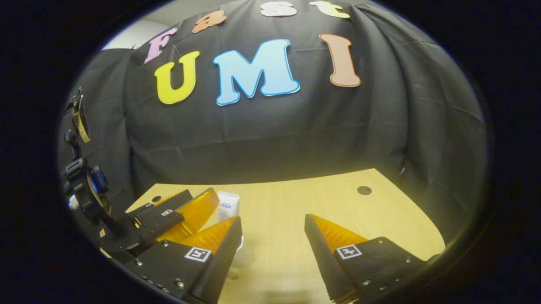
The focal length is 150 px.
Prompt: Which is the far one, the spot at pixel column 264, row 258 or the spot at pixel column 289, row 238?
Response: The spot at pixel column 289, row 238 is further away.

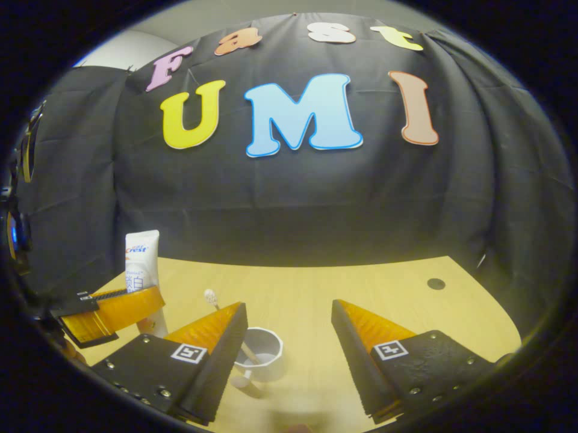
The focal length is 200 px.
Prompt: Which is the far one, the spot at pixel column 336, row 195 or the white cup at column 262, row 355?
Response: The spot at pixel column 336, row 195 is further away.

